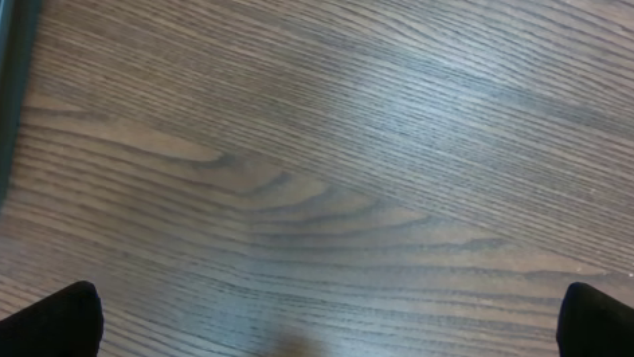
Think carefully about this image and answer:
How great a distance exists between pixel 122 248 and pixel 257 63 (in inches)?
5.74

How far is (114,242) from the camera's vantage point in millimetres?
282

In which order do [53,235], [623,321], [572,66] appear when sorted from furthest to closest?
[53,235]
[572,66]
[623,321]

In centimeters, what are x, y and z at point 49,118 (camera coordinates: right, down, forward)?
(-16.9, -3.8, 27.4)

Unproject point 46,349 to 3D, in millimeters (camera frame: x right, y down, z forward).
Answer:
(-49, 31, 81)

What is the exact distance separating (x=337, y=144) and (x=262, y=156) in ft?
0.155

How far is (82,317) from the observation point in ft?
0.298

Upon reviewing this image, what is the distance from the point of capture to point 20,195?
28.1 centimetres

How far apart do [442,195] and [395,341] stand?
0.323 ft

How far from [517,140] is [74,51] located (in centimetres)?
28.0

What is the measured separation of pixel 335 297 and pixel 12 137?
22.6 cm

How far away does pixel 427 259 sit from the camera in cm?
27.5

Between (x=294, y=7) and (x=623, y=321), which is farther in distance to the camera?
(x=294, y=7)

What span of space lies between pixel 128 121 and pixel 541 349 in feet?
0.979

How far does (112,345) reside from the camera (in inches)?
11.46

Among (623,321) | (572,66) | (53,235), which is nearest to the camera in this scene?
(623,321)

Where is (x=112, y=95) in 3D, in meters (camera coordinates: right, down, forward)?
(-0.128, -0.052, 0.271)

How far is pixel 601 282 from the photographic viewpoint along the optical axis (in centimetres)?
27.2

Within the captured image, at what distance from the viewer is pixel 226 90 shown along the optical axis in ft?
0.876

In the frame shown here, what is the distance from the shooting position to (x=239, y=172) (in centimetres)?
27.3

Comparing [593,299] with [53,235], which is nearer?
[593,299]

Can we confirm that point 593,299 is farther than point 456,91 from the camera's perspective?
No

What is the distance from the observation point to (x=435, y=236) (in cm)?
27.3
